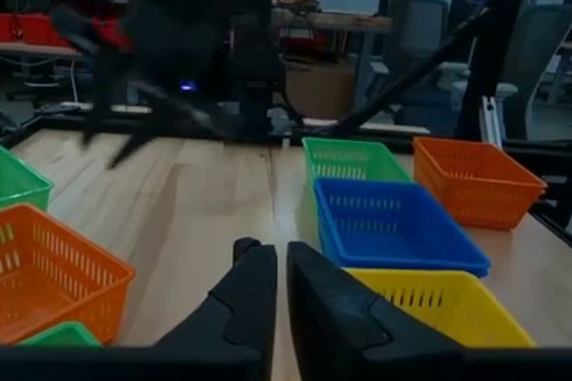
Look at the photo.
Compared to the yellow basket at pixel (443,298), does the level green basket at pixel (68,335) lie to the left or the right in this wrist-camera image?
left
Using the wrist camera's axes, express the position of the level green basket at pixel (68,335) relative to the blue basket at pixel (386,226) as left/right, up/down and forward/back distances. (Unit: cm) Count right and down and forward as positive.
[-25.3, +4.4, -22.9]
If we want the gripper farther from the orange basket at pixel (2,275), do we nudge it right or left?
right
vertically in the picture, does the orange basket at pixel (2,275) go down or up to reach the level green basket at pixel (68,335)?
down
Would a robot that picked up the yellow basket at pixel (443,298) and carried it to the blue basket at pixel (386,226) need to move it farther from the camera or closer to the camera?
farther
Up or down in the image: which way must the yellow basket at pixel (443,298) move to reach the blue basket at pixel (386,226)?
up
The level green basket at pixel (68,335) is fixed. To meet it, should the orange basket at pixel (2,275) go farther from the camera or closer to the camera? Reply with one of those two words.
closer
